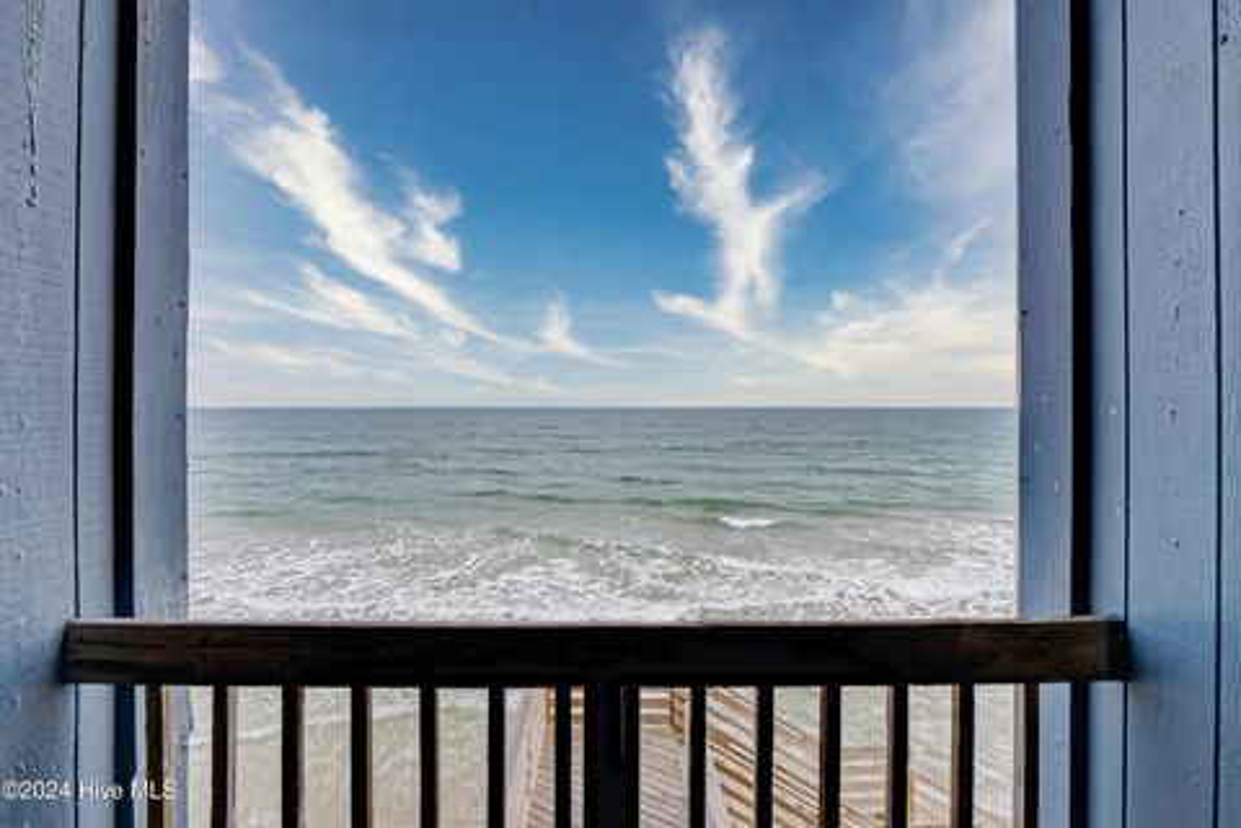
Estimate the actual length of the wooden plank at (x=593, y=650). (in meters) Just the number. 2.00
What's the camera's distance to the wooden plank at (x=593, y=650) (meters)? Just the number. 1.32
